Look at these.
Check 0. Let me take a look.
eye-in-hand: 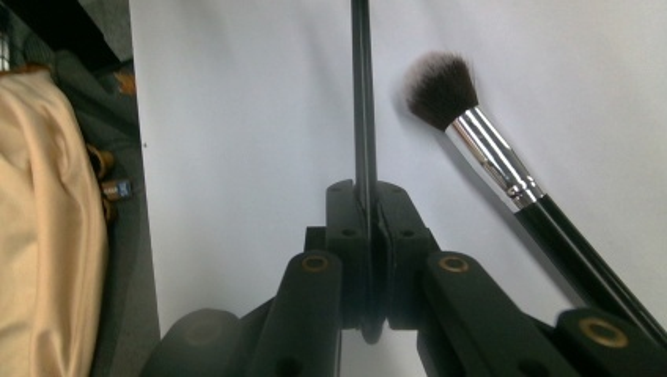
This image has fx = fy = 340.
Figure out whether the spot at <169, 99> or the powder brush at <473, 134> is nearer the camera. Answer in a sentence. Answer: Between the powder brush at <473, 134> and the spot at <169, 99>, the one more in the foreground is the powder brush at <473, 134>.
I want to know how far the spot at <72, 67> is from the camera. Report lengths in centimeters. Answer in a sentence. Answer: From where the picture was taken, the spot at <72, 67> is about 30.6 centimeters away.
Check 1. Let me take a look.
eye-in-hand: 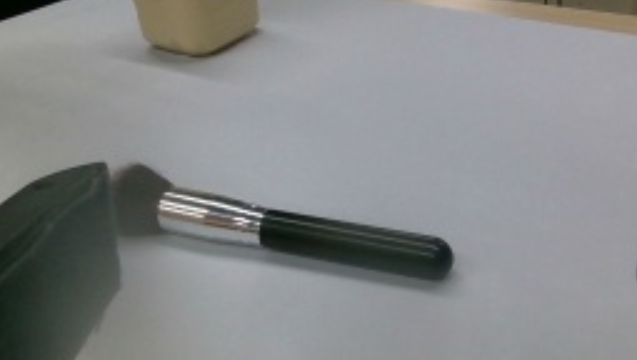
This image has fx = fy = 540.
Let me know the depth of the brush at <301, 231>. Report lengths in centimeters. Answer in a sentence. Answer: From the viewpoint of this photo, the brush at <301, 231> is 23.1 centimeters away.
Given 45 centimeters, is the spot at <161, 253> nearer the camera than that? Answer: yep
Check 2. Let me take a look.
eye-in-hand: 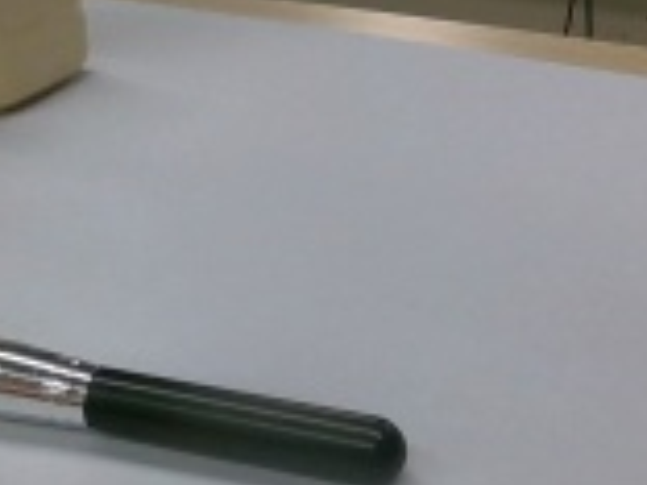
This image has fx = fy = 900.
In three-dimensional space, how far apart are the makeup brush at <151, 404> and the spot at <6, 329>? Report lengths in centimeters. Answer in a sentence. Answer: The spot at <6, 329> lies at a distance from the makeup brush at <151, 404> of about 7.5 centimeters.
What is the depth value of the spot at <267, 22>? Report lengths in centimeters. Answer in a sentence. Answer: The spot at <267, 22> appears at a camera distance of 52.7 centimeters.
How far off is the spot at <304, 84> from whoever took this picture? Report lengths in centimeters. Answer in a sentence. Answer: The picture puts the spot at <304, 84> at a depth of 44.1 centimeters.
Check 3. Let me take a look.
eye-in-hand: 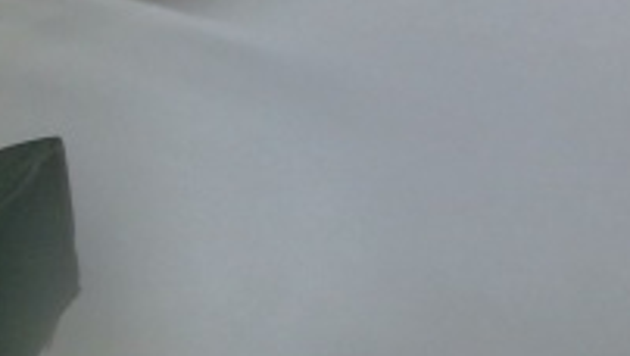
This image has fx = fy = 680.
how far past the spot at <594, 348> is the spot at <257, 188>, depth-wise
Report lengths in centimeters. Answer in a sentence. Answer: The spot at <257, 188> is more remote from the camera than the spot at <594, 348> by 7.0 centimeters.
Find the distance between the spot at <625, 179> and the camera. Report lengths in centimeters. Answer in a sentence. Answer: The camera is separated from the spot at <625, 179> by 24.0 centimeters.
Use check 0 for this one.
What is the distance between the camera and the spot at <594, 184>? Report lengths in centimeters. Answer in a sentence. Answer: The z-distance from the camera to the spot at <594, 184> is 16.3 centimeters.
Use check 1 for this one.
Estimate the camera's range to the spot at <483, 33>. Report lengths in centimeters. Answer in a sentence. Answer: The distance between the lens and the spot at <483, 33> is 41.4 centimeters.
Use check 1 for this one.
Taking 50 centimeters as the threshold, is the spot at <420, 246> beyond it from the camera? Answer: nope
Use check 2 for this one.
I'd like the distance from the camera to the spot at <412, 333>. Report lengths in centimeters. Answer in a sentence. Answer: The z-distance from the camera to the spot at <412, 333> is 27.1 centimeters.
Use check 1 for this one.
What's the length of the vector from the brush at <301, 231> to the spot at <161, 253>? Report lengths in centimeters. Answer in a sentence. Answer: Taking depth into account, the brush at <301, 231> and the spot at <161, 253> are 6.7 centimeters apart.
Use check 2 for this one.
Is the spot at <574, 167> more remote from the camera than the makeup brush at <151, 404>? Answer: yep
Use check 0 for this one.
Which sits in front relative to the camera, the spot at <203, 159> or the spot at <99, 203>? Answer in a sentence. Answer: Of the spot at <203, 159> and the spot at <99, 203>, the lower depth value goes to the spot at <203, 159>.
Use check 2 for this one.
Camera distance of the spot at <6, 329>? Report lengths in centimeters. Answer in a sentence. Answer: The depth of the spot at <6, 329> is 27.1 centimeters.
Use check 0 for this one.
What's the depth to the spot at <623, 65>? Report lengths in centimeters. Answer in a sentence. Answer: The depth of the spot at <623, 65> is 17.7 centimeters.
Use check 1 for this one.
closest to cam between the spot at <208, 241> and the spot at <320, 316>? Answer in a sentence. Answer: Measured from the camera, the closer of the spot at <208, 241> and the spot at <320, 316> is the spot at <320, 316>.
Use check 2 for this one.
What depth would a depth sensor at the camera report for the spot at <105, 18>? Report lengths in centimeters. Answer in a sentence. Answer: In camera coordinates, the spot at <105, 18> has a depth of 54.4 centimeters.
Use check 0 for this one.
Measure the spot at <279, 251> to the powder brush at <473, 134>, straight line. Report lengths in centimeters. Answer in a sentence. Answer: Going straight from the spot at <279, 251> to the powder brush at <473, 134> covers 11.0 centimeters.
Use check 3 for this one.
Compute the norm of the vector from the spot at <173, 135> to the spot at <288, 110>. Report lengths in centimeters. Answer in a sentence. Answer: The real-world distance between the spot at <173, 135> and the spot at <288, 110> is approximately 5.1 centimeters.
